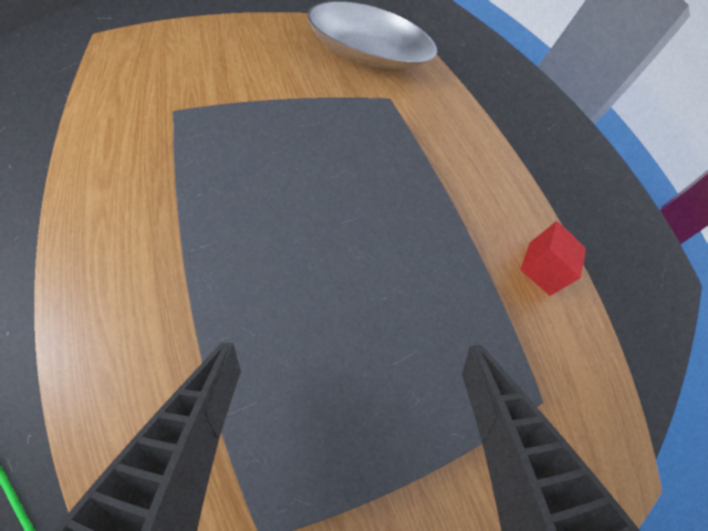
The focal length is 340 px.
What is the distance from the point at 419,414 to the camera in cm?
15.1

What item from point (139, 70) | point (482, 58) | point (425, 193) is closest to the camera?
point (425, 193)

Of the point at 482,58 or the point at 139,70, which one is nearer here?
the point at 139,70

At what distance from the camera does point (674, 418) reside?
3.861 ft

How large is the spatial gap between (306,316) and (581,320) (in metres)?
0.232

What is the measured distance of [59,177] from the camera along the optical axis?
174mm

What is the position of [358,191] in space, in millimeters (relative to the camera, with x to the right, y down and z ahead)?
(3, -44, 201)

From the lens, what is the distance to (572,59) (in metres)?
1.828

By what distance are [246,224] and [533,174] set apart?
0.293m

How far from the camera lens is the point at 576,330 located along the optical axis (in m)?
0.238

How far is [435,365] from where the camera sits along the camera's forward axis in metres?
0.165

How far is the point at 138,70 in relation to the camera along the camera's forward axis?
0.238m

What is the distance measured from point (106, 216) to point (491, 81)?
464 mm

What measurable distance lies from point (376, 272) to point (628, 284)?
312 mm

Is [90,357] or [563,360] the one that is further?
[563,360]

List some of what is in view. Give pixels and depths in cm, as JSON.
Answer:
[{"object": "box", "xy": [333, 300], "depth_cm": 16.6}, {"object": "bowl", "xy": [371, 35], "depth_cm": 35.2}, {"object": "cube", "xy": [553, 259], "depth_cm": 22.0}]

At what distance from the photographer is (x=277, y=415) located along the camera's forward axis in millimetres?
135

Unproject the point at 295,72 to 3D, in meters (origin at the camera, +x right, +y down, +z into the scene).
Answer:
(-0.054, -0.180, 0.283)
